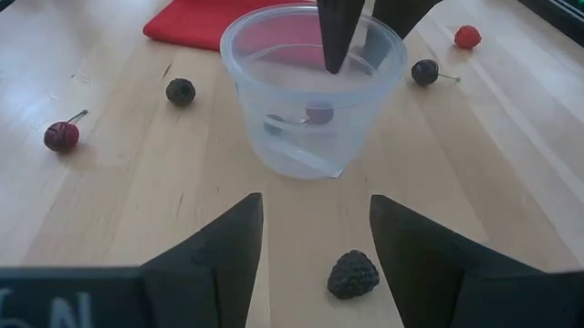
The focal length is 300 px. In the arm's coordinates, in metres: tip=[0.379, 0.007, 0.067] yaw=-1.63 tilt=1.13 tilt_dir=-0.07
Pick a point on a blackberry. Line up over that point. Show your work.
Blackberry: at (353, 279)
Going straight down, the gripper lands at: (308, 295)
Error right in the image ≈ 0.024 m
Error up in the image ≈ 0.004 m
Image right, in the arm's axes = (cos(yaw), sin(yaw)) = (cos(-1.63), sin(-1.63)) = (-0.059, -0.998)
Image up, in the arm's axes = (-sin(yaw), cos(yaw)) = (0.998, -0.059)
Move = error right × image right + error up × image up = 0.024 × (-0.059, -0.998) + 0.004 × (0.998, -0.059) = (0.003, -0.024) m
New position = tip + move = (0.379, 0.007) + (0.003, -0.024) = (0.382, -0.017) m
Distance to move = √(0.003² + (-0.024)²) = 0.024 m
Already lined up (within 0.02 m)? 0.024 ≥ 0.02, so no
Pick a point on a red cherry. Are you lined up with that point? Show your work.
Red cherry: at (467, 37)
Going straight down, the gripper lands at: (308, 295)
Error right in the image ≈ 0.194 m
Error up in the image ≈ 0.281 m
Image right, in the arm's axes = (cos(yaw), sin(yaw)) = (cos(-1.63), sin(-1.63)) = (-0.059, -0.998)
Image up, in the arm's axes = (-sin(yaw), cos(yaw)) = (0.998, -0.059)
Move = error right × image right + error up × image up = 0.194 × (-0.059, -0.998) + 0.281 × (0.998, -0.059) = (0.269, -0.210) m
New position = tip + move = (0.379, 0.007) + (0.269, -0.210) = (0.648, -0.203) m
Distance to move = √(0.269² + (-0.210)²) = 0.341 m
Lined up (within 0.02 m)? 0.341 ≥ 0.02, so no
